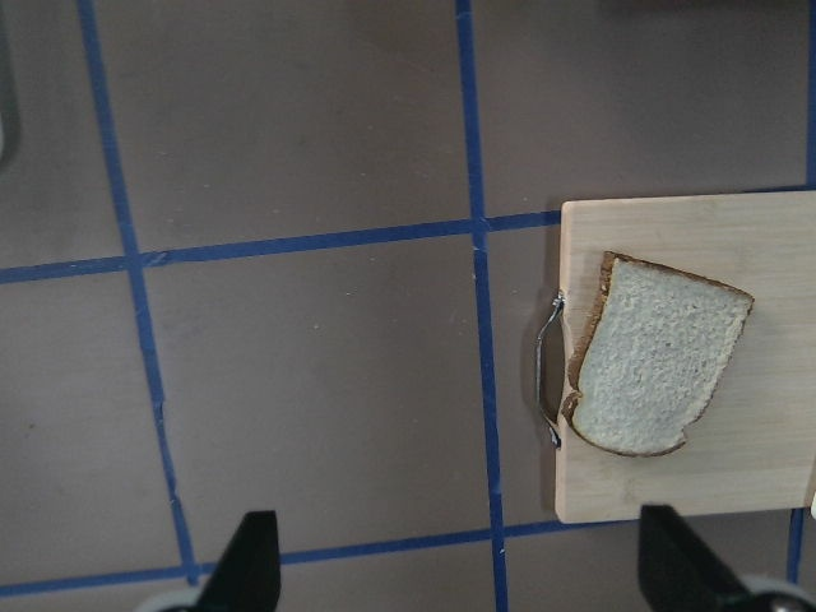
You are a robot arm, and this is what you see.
The side of the image the thin metal handle must move toward to reach the wooden board at (746, 458) is the right.
The position of the bread at (664, 328), relative to the wooden board at (746, 458) in the camera's left/right, up/down and forward/back directions, is 7.9 cm left, 9.8 cm up and 4.1 cm back.
Along the image's vertical axis, the wooden board at (746, 458) is displaced from the thin metal handle in this direction: down.
